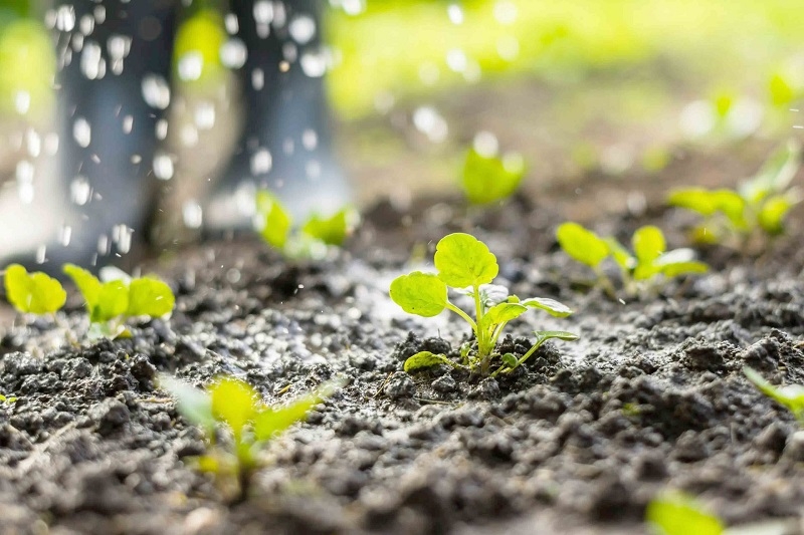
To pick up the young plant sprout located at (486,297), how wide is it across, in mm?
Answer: 75
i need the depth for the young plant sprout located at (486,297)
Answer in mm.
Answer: 650
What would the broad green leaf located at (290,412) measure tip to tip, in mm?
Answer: 42
